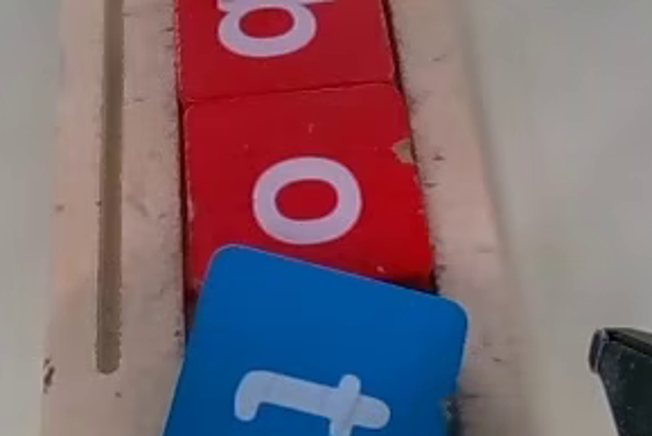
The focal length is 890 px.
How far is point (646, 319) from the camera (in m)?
0.127
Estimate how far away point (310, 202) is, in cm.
11.9
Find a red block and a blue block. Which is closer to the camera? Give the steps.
Red block: pixel (278, 16), depth: about 13.5 cm
Blue block: pixel (307, 423), depth: about 10.0 cm
Depths: 10.0 < 13.5
Answer: blue block
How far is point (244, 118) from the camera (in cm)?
12.6
